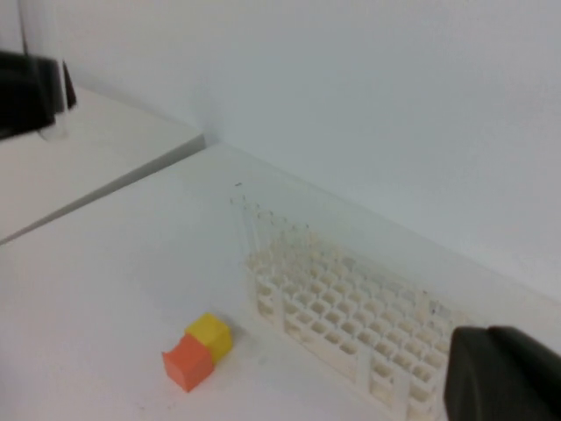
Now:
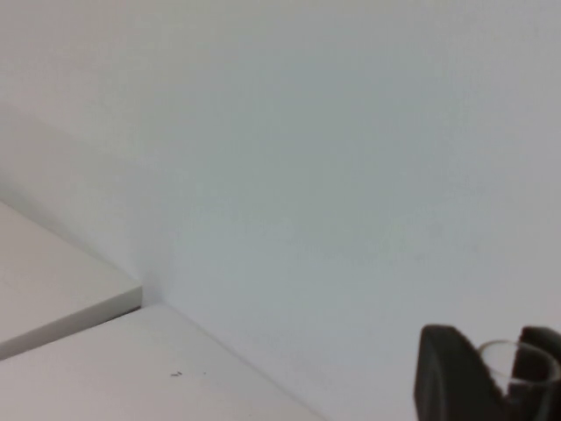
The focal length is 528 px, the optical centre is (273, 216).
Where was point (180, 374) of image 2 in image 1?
[240, 184]
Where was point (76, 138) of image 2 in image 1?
[139, 28]
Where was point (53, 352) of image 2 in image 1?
[153, 178]
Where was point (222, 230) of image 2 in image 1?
[250, 79]
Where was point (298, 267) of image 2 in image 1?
[302, 96]
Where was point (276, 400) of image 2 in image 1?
[301, 190]
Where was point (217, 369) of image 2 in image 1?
[261, 177]
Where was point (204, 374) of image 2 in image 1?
[253, 180]
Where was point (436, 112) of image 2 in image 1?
out of view
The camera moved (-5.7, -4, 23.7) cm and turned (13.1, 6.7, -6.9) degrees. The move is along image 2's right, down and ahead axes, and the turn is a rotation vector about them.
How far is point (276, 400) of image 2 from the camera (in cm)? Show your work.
Match in image 1: (301, 190)
Lens distortion: small
With the camera's turn undone = (301, 190) rotated by (-13.1, -6.7, 6.9) degrees = (235, 311)
Shift in y = 311 - 400 = -89 px
Pixels from centre = 311 - 216 = 95 px
Depth = (focal length * move down - pixels from centre * move ahead) / shift = (528 * (-4) - 95 * 23.7) / (-89) = (-2112 - 2251.5) / (-89) = -4363.5 / (-89) = 49.0 cm
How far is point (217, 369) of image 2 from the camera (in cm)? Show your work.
Match in image 1: (261, 177)
Lens distortion: small
With the camera's turn undone = (261, 177) rotated by (-13.1, -6.7, 6.9) degrees = (196, 294)
Shift in y = 294 - 369 = -75 px
Pixels from centre = 294 - 216 = 78 px
Depth = (focal length * move down - pixels from centre * move ahead) / shift = (528 * (-4) - 78 * 23.7) / (-75) = (-2112 - 1848.6) / (-75) = -3960.6 / (-75) = 52.8 cm
